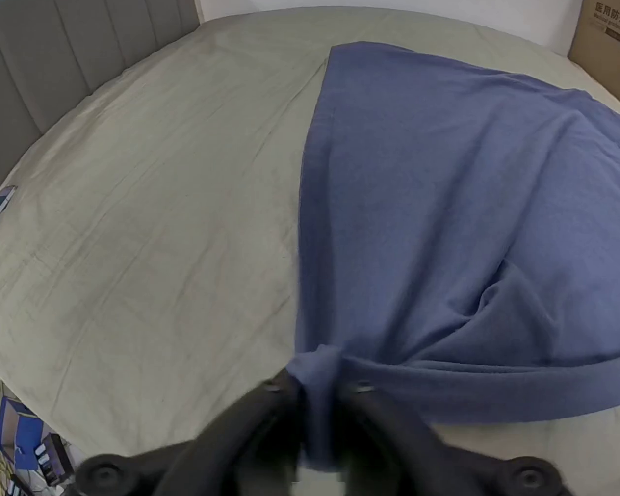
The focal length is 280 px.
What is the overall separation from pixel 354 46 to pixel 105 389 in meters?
0.49

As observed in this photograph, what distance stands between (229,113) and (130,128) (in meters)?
0.14

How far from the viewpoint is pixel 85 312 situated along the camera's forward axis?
0.14 meters

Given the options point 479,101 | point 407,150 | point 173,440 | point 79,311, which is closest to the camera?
point 173,440

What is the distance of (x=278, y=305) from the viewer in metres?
0.14

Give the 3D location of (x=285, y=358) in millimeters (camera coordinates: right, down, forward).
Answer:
(-12, 52, 125)

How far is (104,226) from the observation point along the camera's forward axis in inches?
7.31

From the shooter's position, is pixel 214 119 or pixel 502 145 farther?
pixel 214 119

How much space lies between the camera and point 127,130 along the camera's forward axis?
27.6 cm

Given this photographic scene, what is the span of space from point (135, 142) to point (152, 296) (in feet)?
0.67

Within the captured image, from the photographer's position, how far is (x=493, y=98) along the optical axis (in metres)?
0.26

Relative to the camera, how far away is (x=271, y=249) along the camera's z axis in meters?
0.16

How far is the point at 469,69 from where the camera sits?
307 mm

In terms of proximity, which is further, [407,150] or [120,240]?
[407,150]

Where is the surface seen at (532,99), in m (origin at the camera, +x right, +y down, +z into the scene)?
(0.313, -0.211, 0.271)

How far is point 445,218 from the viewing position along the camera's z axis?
6.45 inches

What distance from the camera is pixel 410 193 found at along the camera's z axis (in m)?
0.18

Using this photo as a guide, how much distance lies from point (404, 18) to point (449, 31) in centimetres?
15.5

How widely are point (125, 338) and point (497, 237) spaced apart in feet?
0.77

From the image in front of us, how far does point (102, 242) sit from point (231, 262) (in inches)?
4.55

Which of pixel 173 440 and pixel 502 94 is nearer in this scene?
pixel 173 440

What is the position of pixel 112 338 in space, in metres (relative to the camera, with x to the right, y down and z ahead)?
(-0.118, 0.054, 0.133)

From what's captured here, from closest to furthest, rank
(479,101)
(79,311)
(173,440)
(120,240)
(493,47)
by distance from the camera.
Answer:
(173,440) < (79,311) < (120,240) < (479,101) < (493,47)
